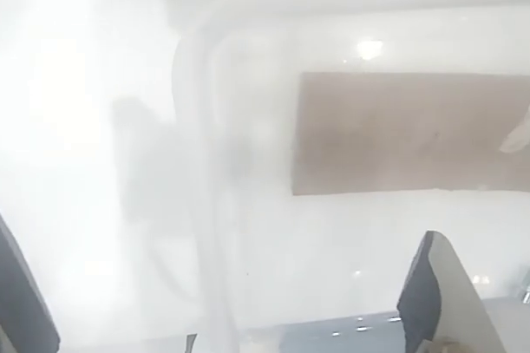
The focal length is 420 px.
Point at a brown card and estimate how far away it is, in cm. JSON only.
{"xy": [366, 132], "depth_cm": 20.1}
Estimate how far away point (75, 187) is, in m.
0.202
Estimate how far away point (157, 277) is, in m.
0.224
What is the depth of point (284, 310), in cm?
23.9
